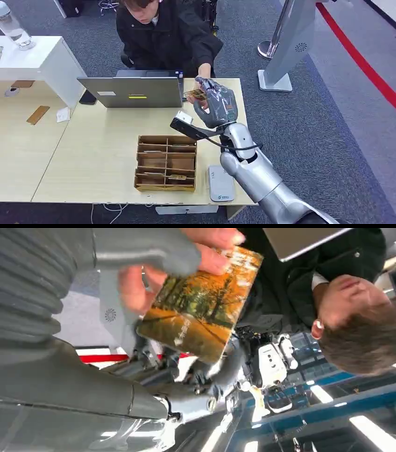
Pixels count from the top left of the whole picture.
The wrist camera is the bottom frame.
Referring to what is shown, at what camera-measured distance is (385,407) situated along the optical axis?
311.2cm

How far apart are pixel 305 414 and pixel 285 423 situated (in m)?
0.408

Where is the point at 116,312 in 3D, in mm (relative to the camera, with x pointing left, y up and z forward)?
(541, 189, 1336)

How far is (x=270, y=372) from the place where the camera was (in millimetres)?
1826

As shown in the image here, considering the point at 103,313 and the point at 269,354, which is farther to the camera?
the point at 269,354

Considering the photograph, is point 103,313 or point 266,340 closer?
point 103,313

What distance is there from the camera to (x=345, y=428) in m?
3.030

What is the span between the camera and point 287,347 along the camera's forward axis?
6.676ft

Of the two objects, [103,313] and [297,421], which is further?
[297,421]

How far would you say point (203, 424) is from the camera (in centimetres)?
501.3

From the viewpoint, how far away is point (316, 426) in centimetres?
333.8

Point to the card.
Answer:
[201,303]

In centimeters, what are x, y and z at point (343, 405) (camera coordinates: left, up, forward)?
(-240.2, -105.9, 330.7)

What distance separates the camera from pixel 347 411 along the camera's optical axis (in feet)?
10.924

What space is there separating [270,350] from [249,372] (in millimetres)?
284

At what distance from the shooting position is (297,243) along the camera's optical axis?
20.4 cm

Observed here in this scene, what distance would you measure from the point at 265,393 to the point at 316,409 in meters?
2.180

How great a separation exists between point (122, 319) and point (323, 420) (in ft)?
12.108
